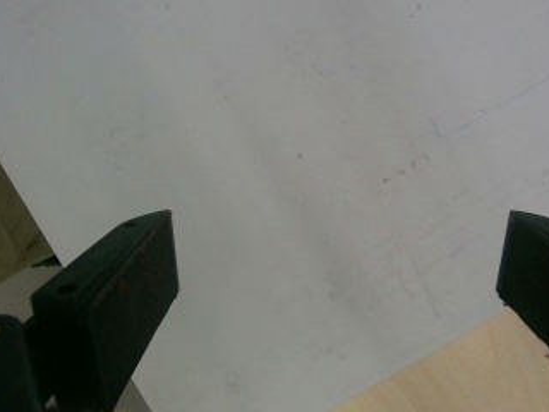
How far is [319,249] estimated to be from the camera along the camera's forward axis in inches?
9.39

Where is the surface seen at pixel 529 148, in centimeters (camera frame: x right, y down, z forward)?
(16.8, -3.8, 23.3)

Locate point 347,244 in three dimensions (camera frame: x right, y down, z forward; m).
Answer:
(0.047, 0.025, 0.238)

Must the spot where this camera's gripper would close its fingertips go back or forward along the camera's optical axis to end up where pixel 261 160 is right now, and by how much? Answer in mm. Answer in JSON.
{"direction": "forward", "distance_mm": 125}

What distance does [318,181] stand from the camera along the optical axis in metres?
0.236

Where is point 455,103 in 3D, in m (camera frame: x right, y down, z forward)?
(0.117, -0.066, 0.232)

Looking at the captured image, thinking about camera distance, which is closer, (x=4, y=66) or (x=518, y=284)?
(x=518, y=284)

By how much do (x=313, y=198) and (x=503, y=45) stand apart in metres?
0.159

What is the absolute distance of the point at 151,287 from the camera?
0.280ft

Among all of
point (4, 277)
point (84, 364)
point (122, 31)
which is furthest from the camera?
point (4, 277)

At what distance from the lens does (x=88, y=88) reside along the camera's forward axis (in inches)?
9.29

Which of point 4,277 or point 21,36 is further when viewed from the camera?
point 4,277

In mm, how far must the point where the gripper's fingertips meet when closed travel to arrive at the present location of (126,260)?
59

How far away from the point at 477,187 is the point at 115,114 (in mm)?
235

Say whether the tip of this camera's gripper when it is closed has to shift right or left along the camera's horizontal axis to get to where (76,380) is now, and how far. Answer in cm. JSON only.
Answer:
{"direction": "left", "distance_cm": 5.0}

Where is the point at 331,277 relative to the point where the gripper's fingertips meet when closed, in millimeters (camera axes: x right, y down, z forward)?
(21, 38, 128)

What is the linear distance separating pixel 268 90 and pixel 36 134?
145 mm

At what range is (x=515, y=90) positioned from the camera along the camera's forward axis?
0.759 ft

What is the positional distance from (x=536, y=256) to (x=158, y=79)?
222 millimetres

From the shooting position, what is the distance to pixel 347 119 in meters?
0.234

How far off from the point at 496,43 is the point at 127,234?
0.254 m

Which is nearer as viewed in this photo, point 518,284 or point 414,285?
point 518,284

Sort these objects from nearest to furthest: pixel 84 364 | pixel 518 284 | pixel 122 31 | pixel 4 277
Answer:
pixel 84 364 → pixel 518 284 → pixel 122 31 → pixel 4 277

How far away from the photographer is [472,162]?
0.768 ft

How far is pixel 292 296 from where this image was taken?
9.45 inches

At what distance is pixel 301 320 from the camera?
241 mm

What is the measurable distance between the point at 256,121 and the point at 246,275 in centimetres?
9.8
